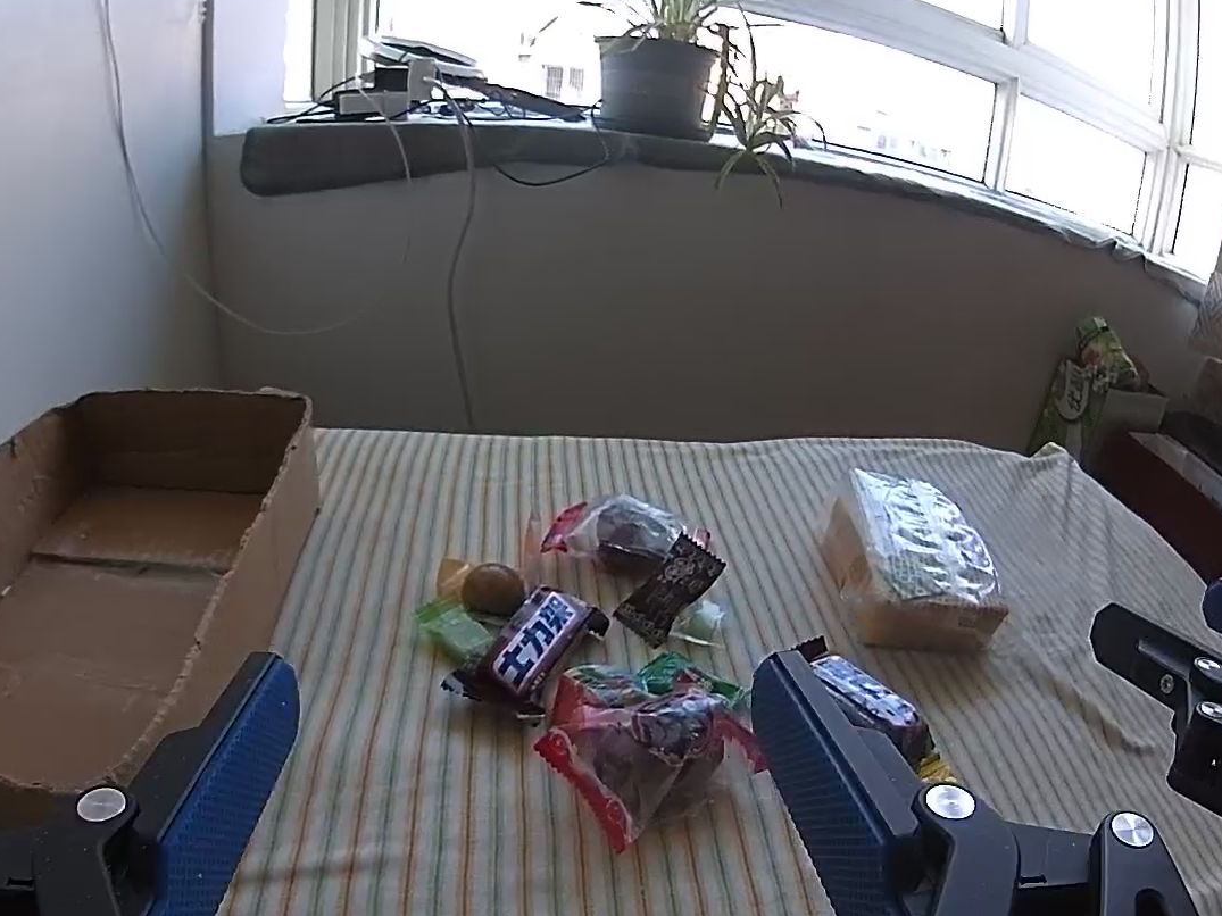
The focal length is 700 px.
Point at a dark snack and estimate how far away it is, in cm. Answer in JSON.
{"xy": [687, 572], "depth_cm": 31.4}
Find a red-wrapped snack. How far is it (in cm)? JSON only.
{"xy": [642, 762], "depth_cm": 21.9}
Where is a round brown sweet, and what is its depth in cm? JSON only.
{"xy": [491, 588], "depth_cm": 31.3}
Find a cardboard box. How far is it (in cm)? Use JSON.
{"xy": [74, 608], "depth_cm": 28.3}
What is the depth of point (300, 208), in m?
0.70
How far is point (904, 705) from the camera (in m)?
0.24
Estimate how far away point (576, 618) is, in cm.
29.0
